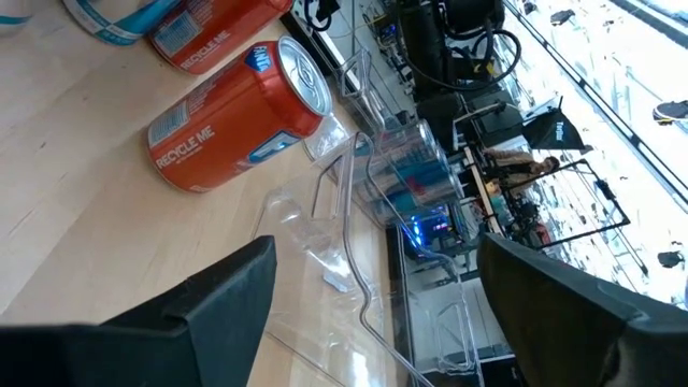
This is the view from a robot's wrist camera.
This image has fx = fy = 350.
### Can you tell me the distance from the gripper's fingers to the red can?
approx 13.4 cm

